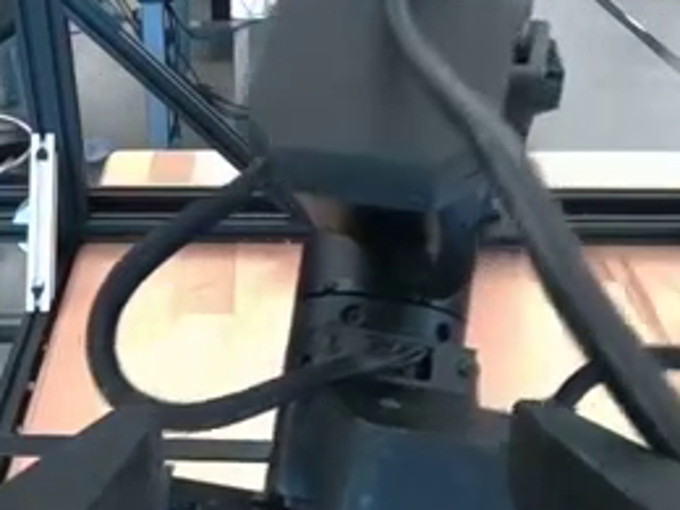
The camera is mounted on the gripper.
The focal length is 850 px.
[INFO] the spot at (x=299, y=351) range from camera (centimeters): 25.5
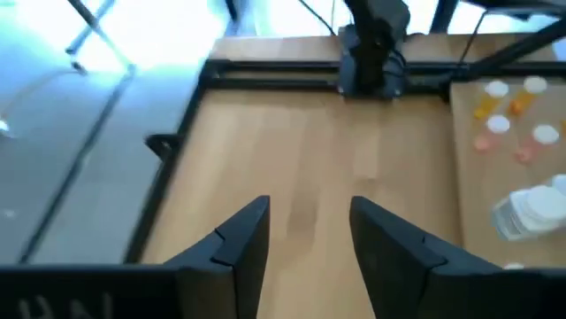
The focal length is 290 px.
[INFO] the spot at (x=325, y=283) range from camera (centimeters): 43.0
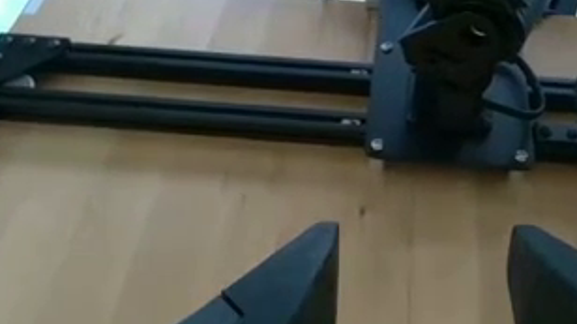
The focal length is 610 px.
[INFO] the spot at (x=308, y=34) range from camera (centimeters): 54.6
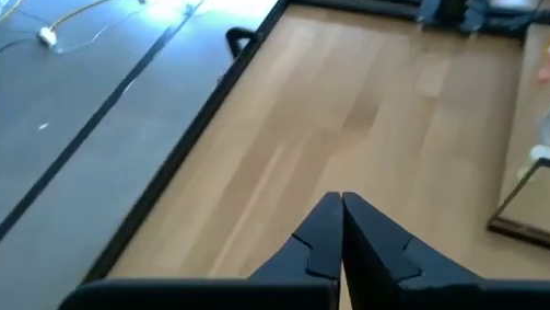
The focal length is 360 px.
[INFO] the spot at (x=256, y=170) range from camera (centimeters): 61.5
